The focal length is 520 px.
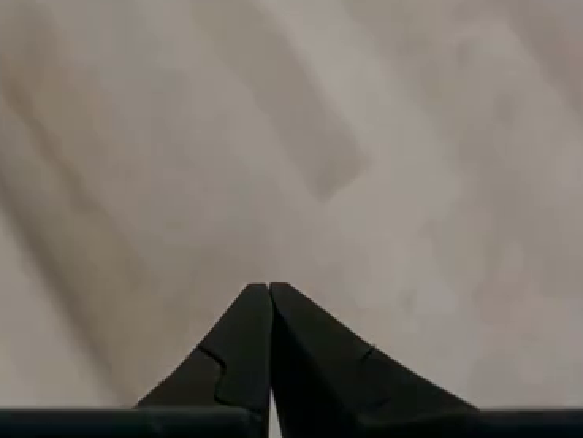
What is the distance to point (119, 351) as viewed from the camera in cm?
35.4

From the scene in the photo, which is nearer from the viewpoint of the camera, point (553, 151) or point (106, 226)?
point (106, 226)

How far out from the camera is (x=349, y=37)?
0.386m

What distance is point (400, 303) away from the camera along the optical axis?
0.378m

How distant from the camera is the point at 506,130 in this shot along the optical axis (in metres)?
0.394

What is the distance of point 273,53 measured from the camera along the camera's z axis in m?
0.379

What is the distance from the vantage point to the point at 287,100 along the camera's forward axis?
0.378 m

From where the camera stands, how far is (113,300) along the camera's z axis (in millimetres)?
356

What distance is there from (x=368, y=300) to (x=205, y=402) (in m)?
0.326

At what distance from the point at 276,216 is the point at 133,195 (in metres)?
0.105

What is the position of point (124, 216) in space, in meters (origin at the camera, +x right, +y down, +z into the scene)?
(-0.122, -0.002, 0.360)

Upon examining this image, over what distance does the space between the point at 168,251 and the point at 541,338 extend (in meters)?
0.270

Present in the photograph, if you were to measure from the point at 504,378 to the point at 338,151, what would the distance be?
197 millimetres

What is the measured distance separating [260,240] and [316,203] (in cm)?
4.8

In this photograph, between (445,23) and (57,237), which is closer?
(57,237)

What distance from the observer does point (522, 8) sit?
1.313 feet

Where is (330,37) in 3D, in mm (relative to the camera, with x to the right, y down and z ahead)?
(27, -134, 384)

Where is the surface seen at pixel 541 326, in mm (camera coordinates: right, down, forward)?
(172, 75, 388)

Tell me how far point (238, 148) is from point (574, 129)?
9.50 inches

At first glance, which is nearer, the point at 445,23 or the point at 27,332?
the point at 27,332

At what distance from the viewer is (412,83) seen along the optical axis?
0.389 meters
